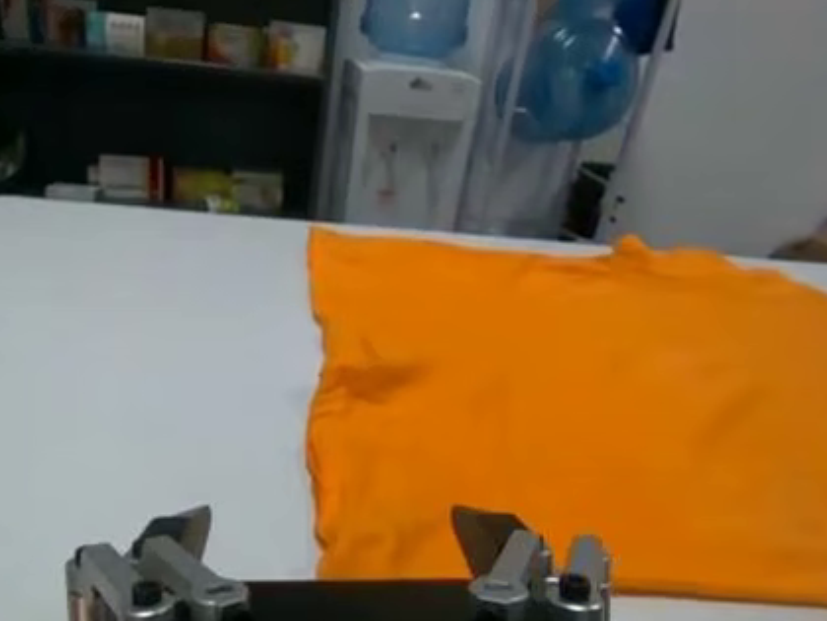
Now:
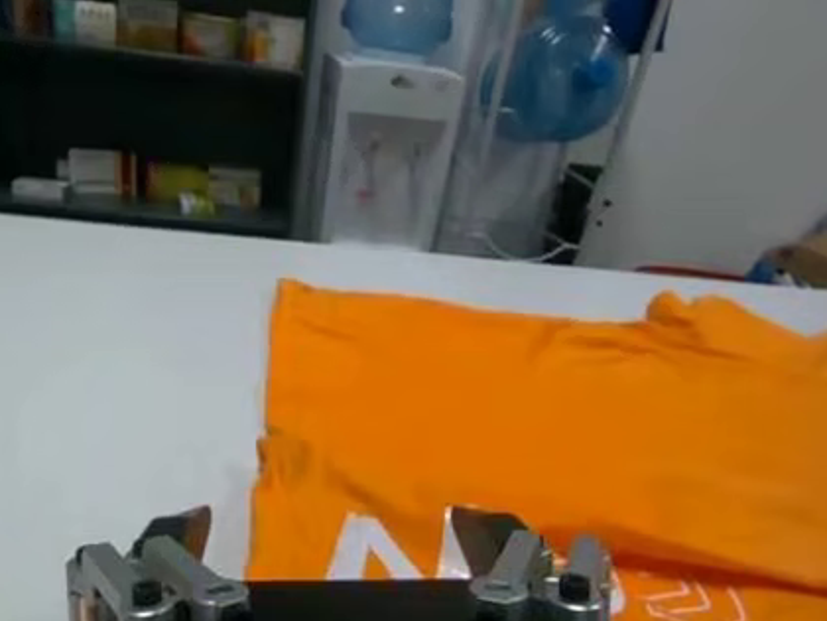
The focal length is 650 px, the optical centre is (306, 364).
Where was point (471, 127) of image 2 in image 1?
[487, 127]
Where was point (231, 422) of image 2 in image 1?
[301, 363]
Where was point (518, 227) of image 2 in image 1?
[534, 225]
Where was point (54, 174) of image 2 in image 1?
[85, 179]
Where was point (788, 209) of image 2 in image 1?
[800, 204]
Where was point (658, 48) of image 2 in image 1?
[668, 47]
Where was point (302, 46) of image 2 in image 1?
[323, 52]
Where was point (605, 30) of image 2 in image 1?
[616, 31]
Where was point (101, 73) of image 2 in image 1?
[130, 83]
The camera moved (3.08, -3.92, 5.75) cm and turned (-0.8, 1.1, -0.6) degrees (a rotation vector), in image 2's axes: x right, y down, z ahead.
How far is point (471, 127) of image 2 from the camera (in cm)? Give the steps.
Same point in image 1: (487, 127)
Lens distortion: small
With the camera's turn undone = (487, 127) rotated by (0.8, -1.1, 0.6) degrees = (477, 120)
Parallax in y = 120 - 127 = -7 px, too small to triangulate
Depth by eye: about 184.7 cm
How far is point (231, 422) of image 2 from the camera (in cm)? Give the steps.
Same point in image 1: (301, 363)
Lens distortion: small
With the camera's turn undone = (301, 363) rotated by (0.8, -1.1, 0.6) degrees = (289, 354)
Parallax in y = 354 - 422 = -68 px
Pixels from centre = 354 - 364 = -10 px
Depth = (focal length * move down - pixels from centre * move ahead) / parallax = (650 * (-3.92) - (-10) * 5.75) / (-68) = (-2548 - (-57.5)) / (-68) = -2490.5 / (-68) = 36.6 cm
